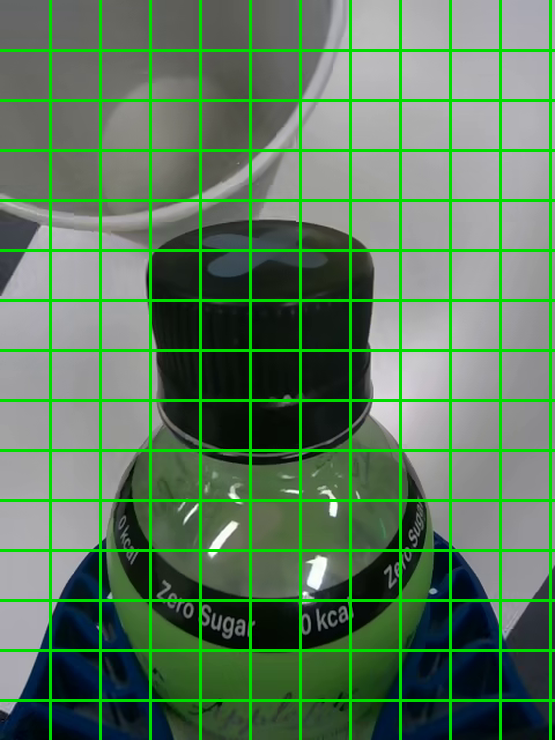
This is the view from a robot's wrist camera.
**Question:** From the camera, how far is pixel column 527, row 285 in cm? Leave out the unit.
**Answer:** 42.8

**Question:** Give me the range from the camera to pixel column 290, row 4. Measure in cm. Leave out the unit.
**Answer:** 25.3

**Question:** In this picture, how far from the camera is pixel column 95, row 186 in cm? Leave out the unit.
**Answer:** 39.7

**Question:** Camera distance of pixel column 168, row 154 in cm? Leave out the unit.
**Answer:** 41.4

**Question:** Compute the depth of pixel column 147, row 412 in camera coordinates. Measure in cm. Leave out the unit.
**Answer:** 42.8

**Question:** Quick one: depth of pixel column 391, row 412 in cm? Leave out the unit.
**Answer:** 43.1

